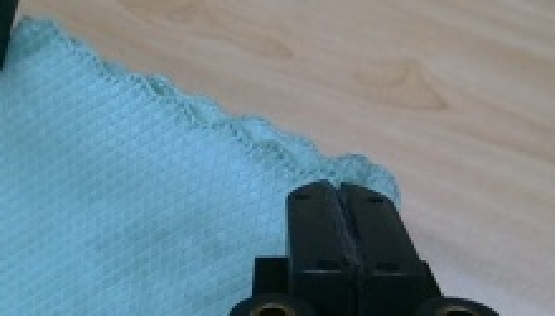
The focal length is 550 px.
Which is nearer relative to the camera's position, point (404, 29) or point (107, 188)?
point (107, 188)

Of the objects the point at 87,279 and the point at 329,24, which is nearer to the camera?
the point at 87,279

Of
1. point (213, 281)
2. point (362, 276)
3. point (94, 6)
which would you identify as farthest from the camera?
point (94, 6)

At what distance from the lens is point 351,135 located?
0.207m

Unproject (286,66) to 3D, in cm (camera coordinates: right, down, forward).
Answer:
(0.4, -3.7, 23.2)

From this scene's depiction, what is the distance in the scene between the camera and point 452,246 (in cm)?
17.6

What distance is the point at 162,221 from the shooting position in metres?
0.129

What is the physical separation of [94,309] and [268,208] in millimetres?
55

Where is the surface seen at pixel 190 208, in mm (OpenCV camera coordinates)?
(-20, 12, 125)

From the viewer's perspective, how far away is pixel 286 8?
25.3cm

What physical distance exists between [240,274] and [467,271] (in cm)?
8.5

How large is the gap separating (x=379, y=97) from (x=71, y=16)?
0.497ft

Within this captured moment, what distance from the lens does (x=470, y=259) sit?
0.568ft

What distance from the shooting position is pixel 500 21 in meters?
0.234

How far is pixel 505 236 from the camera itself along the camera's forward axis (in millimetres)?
176

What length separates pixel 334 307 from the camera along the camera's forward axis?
7.7 cm

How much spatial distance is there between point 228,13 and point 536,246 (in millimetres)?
163

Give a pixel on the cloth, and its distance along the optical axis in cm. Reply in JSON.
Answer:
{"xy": [97, 276], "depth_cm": 13.5}
